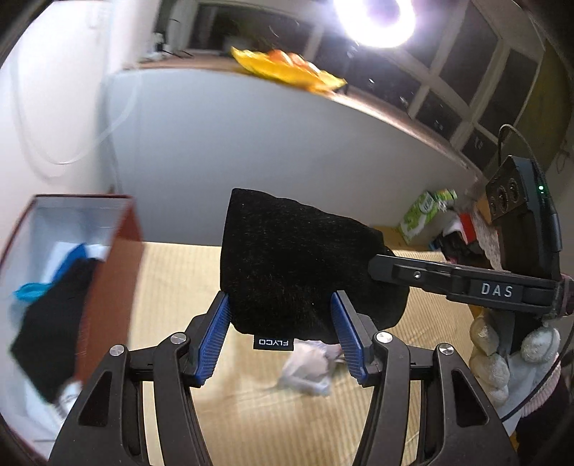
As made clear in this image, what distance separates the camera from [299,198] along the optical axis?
70.7cm

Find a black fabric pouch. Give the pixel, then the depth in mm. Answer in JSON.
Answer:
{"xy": [287, 251], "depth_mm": 139}

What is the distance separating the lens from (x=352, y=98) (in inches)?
23.58

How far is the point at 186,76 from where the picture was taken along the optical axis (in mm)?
352

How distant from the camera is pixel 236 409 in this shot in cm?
18.5

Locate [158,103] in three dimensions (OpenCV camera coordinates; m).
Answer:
(-0.288, -0.309, 0.379)

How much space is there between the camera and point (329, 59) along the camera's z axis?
929 mm

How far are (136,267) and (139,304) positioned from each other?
0.049 m

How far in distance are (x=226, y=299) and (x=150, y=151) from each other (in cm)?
53.8

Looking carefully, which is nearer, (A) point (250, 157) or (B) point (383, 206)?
(A) point (250, 157)

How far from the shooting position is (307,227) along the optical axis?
0.496ft

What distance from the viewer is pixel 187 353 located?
69 millimetres

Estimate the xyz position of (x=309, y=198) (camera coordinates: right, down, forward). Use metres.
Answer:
(0.084, -0.131, 0.717)

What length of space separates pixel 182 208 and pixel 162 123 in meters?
0.285

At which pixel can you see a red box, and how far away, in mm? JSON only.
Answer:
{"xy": [118, 251], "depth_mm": 182}

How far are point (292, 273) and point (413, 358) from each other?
0.086 meters

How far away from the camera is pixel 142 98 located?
35.5 cm

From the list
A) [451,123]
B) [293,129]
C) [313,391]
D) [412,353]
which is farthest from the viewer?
[451,123]

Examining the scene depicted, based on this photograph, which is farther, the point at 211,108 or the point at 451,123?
the point at 451,123
